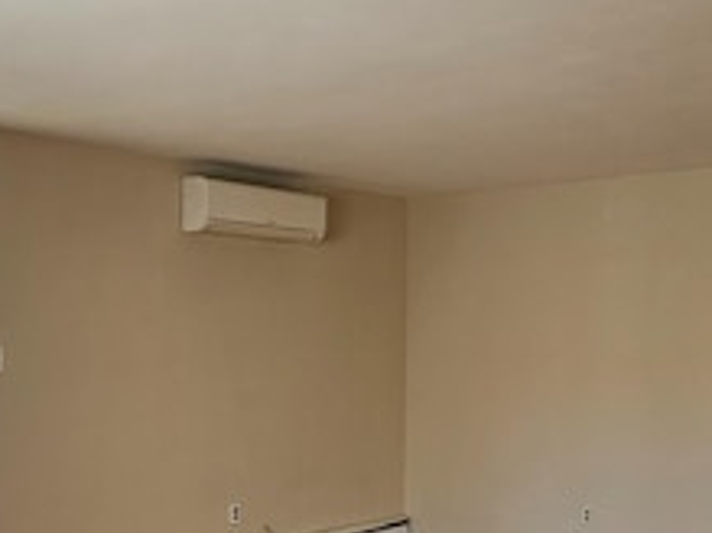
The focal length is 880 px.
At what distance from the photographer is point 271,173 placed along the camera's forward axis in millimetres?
5399

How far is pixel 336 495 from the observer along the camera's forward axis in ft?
18.8

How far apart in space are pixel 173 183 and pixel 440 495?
8.64 ft

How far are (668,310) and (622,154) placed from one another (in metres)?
0.96

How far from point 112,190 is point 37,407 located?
1.14 metres

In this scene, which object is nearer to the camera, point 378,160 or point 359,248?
point 378,160

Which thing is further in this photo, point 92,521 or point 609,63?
point 92,521

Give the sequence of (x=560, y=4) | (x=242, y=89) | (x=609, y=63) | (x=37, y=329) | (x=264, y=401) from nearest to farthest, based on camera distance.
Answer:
(x=560, y=4) → (x=609, y=63) → (x=242, y=89) → (x=37, y=329) → (x=264, y=401)

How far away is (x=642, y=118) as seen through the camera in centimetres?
351

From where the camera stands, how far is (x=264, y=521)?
5389mm

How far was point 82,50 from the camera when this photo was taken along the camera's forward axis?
10.2 feet

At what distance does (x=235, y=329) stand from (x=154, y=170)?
0.98 meters

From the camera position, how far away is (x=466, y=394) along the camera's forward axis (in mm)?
5782

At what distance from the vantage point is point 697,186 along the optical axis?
4.56m

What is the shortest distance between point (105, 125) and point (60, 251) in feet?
2.55

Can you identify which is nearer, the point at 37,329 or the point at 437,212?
the point at 37,329

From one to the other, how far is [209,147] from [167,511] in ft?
6.45

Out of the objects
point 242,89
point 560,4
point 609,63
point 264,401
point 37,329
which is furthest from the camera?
point 264,401

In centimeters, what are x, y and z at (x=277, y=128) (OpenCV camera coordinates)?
(-30, -60, 411)

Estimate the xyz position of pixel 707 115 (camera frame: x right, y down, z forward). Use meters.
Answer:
(1.42, -0.61, 3.39)

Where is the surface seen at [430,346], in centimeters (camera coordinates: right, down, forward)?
(55, 56, 605)

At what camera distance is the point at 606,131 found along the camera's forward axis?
3804mm

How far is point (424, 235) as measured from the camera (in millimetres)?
6098
